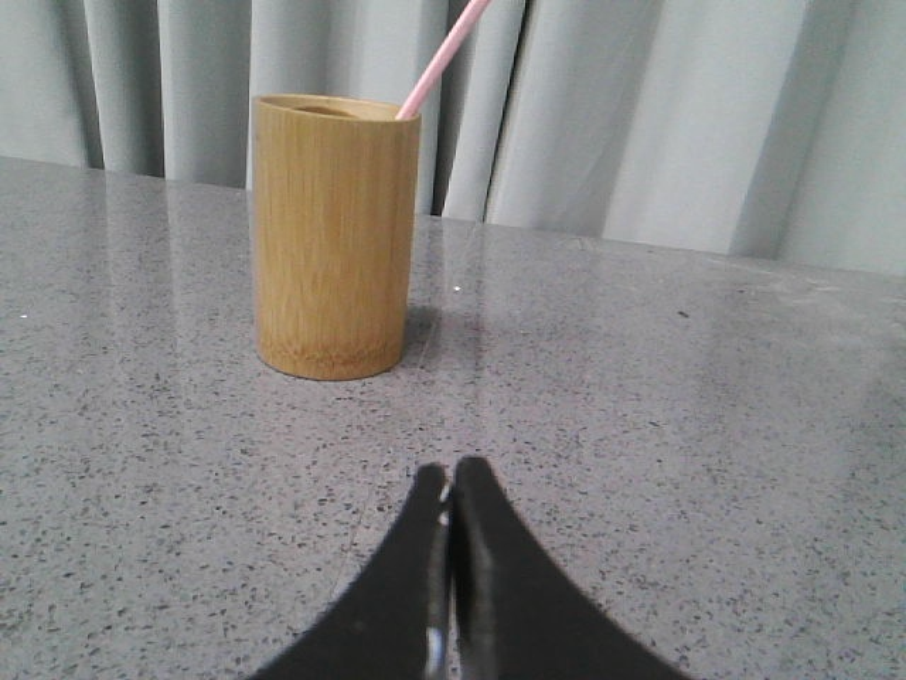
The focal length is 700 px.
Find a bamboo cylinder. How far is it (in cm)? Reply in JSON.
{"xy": [337, 233], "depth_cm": 31.5}
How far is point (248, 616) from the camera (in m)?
0.209
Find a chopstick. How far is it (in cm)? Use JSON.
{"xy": [440, 60], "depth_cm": 33.3}
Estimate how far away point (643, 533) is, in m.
0.265
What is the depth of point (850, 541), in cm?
27.4
